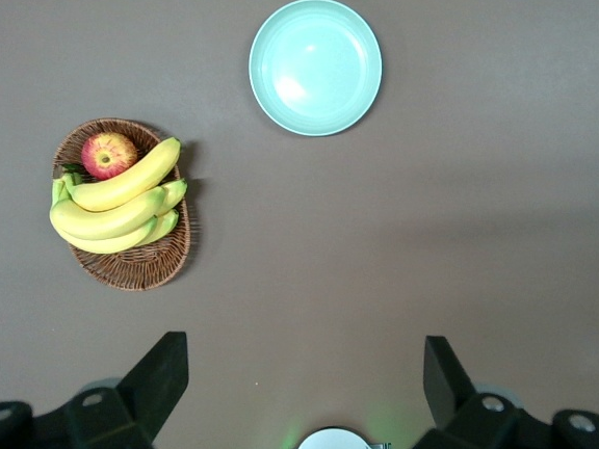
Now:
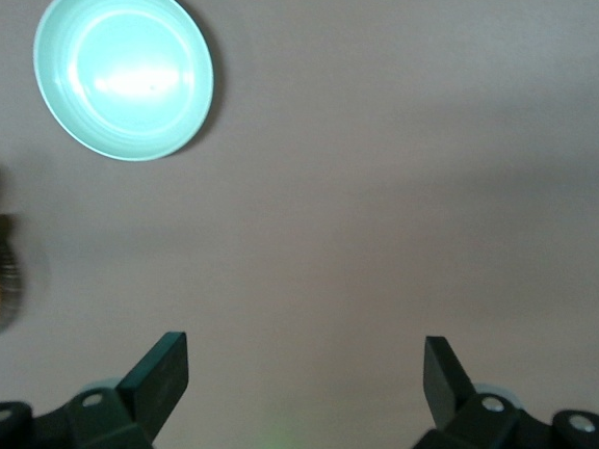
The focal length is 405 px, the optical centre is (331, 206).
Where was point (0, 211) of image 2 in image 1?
[193, 176]
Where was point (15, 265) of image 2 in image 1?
[198, 222]
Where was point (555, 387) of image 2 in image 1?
out of view
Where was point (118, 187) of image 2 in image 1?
[290, 159]
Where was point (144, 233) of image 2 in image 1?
[305, 197]
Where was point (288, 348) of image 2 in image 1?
[413, 302]
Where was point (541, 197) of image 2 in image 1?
out of view
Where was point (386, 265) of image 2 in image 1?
[499, 230]
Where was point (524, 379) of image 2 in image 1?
out of view
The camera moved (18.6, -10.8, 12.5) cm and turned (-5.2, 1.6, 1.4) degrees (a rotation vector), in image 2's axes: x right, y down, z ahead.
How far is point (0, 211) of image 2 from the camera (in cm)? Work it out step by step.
In image 1: (193, 176)
Lens distortion: small
Without the rotation = (193, 176) rotated by (5.2, -1.6, -1.4) degrees = (178, 142)
Shift in x = 178 - 0 = 178 px
Pixels from centre = 178 - 331 = -153 px
Depth = (focal length * move right - pixels from centre * move ahead) / shift = (405 * 18.6 - (-153) * 12.5) / 178 = (7533 - (-1912.5)) / 178 = 9445.5 / 178 = 53.1 cm
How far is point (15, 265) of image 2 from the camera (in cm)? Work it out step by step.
In image 1: (198, 222)
Lens distortion: small
Without the rotation = (198, 222) rotated by (5.2, -1.6, -1.4) degrees = (185, 189)
Shift in x = 185 - 15 = 170 px
Pixels from centre = 185 - 331 = -146 px
Depth = (focal length * move right - pixels from centre * move ahead) / shift = (405 * 18.6 - (-146) * 12.5) / 170 = (7533 - (-1825)) / 170 = 9358 / 170 = 55.0 cm
